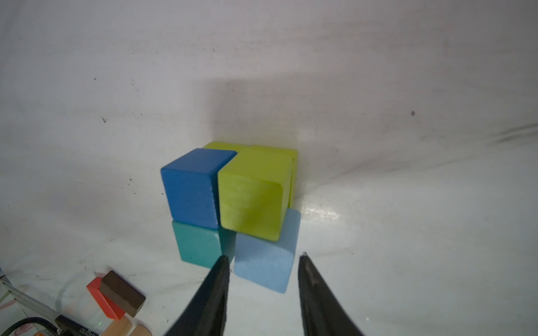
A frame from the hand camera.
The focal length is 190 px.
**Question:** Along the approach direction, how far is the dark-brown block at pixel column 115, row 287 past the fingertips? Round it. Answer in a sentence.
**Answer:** The approach depth from the fingertips to the dark-brown block at pixel column 115, row 287 is about 9 cm.

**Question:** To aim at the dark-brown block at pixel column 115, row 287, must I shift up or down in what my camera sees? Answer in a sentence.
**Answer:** In the camera picture, the vertical way to aim at the dark-brown block at pixel column 115, row 287 is down.

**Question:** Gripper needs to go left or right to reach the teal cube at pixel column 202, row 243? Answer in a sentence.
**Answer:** The side of the gripper that the teal cube at pixel column 202, row 243 is on is the left.

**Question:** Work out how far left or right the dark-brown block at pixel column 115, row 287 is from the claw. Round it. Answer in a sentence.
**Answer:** To line the gripper up with the dark-brown block at pixel column 115, row 287, it needs to move 19 cm left.

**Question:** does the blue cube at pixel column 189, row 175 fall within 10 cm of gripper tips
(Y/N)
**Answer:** Y

